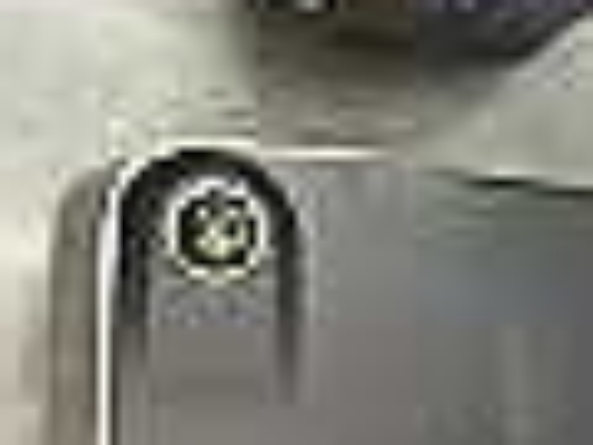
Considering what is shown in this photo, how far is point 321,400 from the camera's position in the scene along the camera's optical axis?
0.492 meters

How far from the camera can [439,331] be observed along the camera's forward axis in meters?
0.521

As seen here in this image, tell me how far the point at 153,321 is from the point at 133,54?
0.384 m

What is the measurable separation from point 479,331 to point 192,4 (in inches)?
17.35

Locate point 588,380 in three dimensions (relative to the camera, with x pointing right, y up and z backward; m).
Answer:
(0.195, -0.106, -0.575)

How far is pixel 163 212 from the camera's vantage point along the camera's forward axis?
1.624 feet

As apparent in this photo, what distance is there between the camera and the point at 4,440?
740mm

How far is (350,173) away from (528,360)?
0.559 ft

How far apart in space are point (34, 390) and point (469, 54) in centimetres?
44.8

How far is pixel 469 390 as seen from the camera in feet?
1.682

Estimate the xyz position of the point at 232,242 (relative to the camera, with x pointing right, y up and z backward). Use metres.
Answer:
(-0.032, -0.011, -0.493)

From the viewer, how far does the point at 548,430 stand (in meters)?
0.551

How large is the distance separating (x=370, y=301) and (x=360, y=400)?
2.28 inches

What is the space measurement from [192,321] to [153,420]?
0.181 feet

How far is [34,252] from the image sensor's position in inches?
30.16

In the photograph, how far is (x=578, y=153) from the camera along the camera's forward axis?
920 millimetres

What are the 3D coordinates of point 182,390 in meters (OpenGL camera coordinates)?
(-0.058, -0.088, -0.478)

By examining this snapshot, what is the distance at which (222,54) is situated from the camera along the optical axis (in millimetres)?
829
